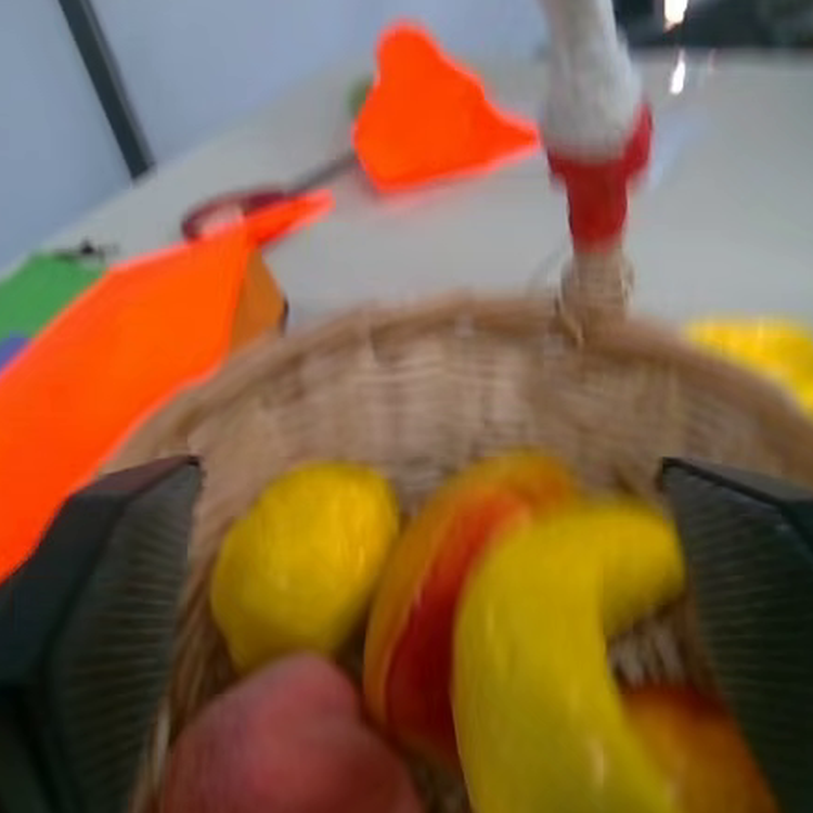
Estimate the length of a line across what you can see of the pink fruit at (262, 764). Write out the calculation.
Physical size ≈ 5.9 cm
Edge pixels: (169, 764), (405, 764)
Apparent size = 405 − 169 = 236 px
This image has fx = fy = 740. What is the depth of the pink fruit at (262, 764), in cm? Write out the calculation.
Depth = focal length × physical size ÷ apparent size = 740 × 5.9 ÷ 236 = 18.5 cm
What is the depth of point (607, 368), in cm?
22.5
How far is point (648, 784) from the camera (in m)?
0.116
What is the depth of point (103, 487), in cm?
8.5
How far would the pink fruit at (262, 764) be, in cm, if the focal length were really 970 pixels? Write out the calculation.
Depth = focal length × physical size ÷ apparent size = 970 × 5.9 ÷ 236 = 24.2 cm
